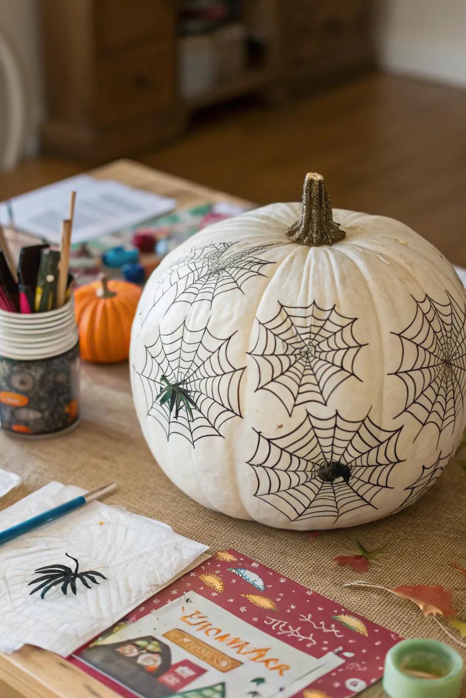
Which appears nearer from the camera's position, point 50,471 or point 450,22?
point 50,471

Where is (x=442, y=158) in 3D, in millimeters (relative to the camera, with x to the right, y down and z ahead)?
(790, -719, 3568)

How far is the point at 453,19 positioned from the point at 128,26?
71.5 inches

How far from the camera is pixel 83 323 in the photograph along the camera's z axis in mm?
1169

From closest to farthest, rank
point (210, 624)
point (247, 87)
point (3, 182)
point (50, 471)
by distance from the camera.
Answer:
point (210, 624) < point (50, 471) < point (3, 182) < point (247, 87)

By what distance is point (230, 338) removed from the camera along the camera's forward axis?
2.68ft

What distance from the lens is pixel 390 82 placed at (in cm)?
442

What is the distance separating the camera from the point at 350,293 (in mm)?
818

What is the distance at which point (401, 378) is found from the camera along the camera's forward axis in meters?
0.81

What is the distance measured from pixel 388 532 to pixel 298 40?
3559mm

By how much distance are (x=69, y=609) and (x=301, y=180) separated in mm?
2717

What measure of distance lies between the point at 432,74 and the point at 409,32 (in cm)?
24

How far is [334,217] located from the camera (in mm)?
967

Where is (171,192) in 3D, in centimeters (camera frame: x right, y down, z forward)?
(-11, -28, 171)

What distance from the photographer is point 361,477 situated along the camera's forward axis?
836mm

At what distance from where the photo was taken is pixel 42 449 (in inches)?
40.2

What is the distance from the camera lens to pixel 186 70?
373 cm

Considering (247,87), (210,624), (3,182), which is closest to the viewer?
(210,624)

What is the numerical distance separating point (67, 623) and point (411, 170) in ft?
9.62

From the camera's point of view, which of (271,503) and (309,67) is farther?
(309,67)

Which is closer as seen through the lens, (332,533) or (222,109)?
(332,533)

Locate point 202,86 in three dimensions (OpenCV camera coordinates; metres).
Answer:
(-0.12, -1.06, 3.82)

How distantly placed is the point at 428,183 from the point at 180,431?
2694 mm
